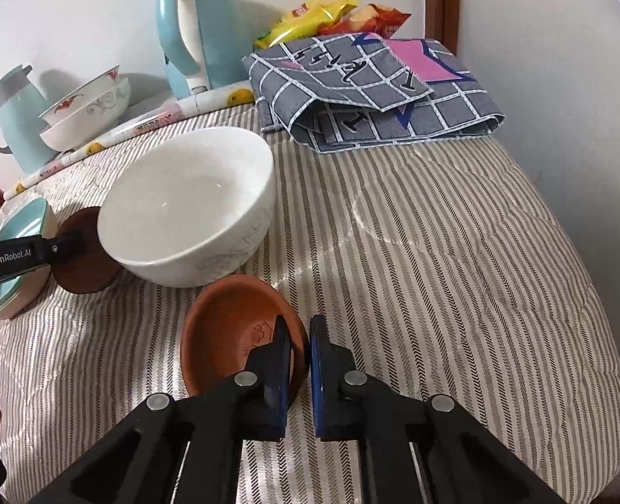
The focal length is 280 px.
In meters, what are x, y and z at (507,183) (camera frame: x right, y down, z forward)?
(0.190, -0.065, 0.216)

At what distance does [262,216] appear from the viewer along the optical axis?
0.489 feet

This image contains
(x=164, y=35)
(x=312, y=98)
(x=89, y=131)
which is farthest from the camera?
(x=89, y=131)

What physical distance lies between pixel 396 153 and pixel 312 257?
139 mm

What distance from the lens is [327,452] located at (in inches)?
4.59

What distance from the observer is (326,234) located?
0.196 m

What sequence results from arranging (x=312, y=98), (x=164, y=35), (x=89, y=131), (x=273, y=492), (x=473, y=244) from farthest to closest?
1. (x=89, y=131)
2. (x=164, y=35)
3. (x=312, y=98)
4. (x=473, y=244)
5. (x=273, y=492)

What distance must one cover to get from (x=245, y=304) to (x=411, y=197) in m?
0.156

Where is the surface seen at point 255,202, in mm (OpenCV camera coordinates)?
(-27, -24, 136)

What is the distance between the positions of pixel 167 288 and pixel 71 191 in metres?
0.278

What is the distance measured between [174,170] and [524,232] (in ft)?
0.930

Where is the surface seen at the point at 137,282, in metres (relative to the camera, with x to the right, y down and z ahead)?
(-0.130, 0.024, 0.184)

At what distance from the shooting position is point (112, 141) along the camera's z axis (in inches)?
12.67

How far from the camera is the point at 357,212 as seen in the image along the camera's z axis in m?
0.205

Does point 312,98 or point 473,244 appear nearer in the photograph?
point 473,244

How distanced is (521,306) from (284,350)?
16.3 cm

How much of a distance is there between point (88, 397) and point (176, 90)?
1.379 feet

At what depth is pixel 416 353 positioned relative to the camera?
0.143 m

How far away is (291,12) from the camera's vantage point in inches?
13.50

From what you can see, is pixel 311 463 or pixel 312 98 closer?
pixel 311 463

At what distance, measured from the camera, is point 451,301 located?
0.158m

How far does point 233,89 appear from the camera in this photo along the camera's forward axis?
312 millimetres

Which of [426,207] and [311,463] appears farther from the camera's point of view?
[426,207]
